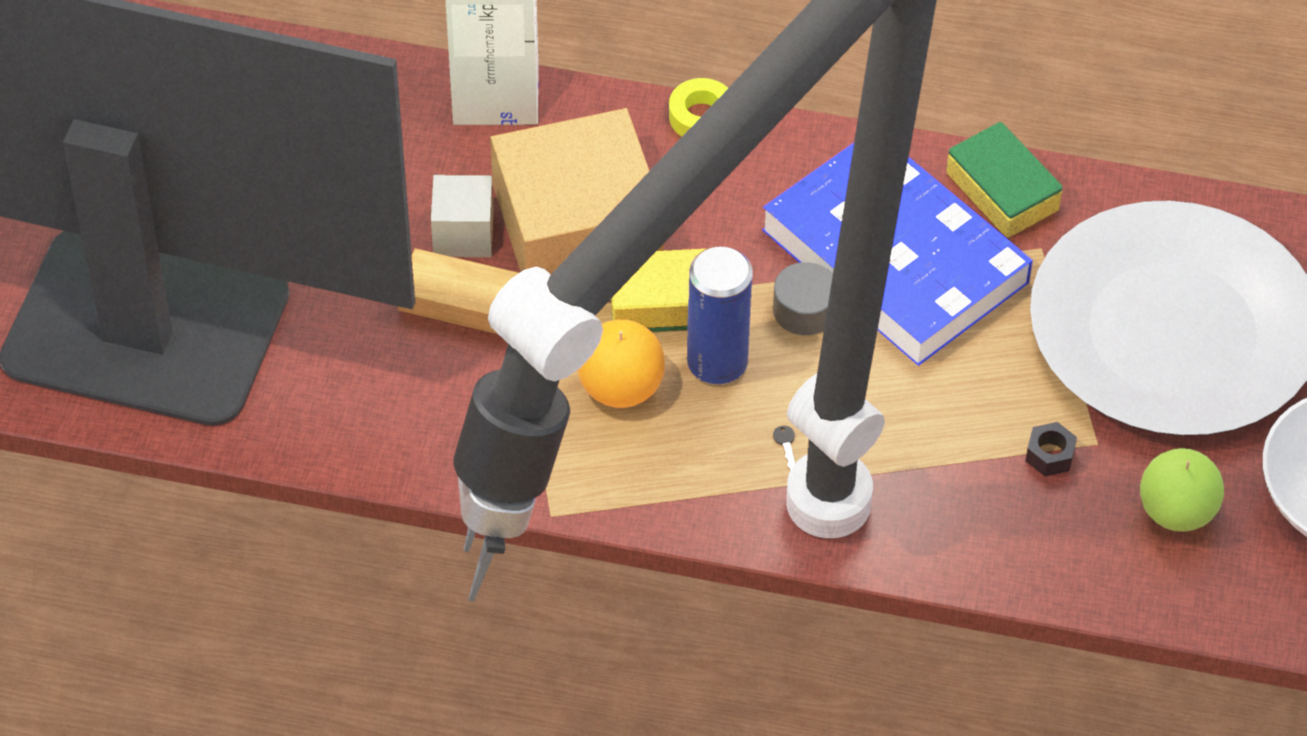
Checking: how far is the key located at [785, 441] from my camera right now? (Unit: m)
~3.0 meters

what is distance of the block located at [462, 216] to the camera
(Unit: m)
~3.1 meters

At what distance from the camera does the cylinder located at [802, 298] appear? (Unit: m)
~3.1 meters

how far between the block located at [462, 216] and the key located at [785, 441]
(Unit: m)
~0.3 meters

